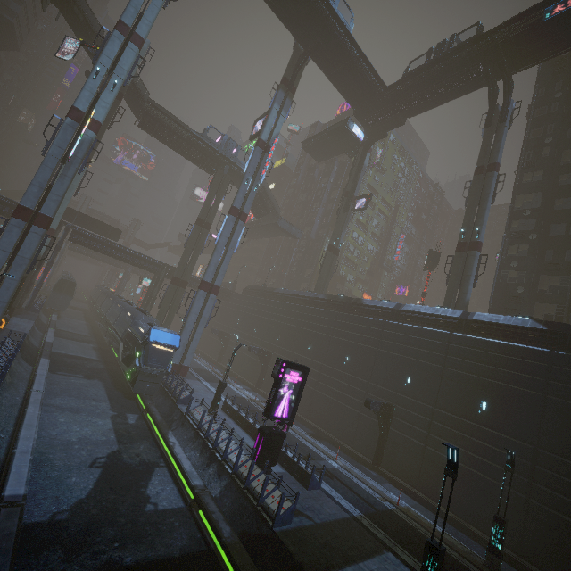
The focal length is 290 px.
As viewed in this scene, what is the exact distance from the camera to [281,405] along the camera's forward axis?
1603 cm

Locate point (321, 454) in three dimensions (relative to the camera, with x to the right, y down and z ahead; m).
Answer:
(2.70, 12.63, 21.33)

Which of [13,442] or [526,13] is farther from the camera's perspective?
[526,13]

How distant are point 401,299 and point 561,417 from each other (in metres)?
61.8

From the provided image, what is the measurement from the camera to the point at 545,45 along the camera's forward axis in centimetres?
2728

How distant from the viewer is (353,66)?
35.3 m

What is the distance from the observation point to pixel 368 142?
44375 mm

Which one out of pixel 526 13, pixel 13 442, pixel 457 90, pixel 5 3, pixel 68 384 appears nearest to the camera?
pixel 13 442

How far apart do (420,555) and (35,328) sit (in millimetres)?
38724

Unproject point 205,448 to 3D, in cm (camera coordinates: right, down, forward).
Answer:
(-463, 944, 1655)

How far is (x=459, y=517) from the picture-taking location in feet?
61.2

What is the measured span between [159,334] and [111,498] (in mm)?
12647

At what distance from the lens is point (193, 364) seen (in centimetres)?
3816

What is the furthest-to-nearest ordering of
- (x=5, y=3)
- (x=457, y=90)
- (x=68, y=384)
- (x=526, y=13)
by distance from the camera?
1. (x=5, y=3)
2. (x=457, y=90)
3. (x=526, y=13)
4. (x=68, y=384)

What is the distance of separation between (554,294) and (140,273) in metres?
75.2

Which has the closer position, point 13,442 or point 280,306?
point 13,442

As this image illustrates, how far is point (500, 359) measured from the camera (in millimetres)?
19891

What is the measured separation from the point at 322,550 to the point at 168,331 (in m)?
18.2

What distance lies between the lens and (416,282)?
79062 millimetres

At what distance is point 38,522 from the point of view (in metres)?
9.49

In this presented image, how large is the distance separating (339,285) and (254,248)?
27.0m

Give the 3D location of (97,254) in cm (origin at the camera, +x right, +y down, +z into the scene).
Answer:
(-4284, -702, 6512)

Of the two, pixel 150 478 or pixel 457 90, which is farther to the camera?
pixel 457 90
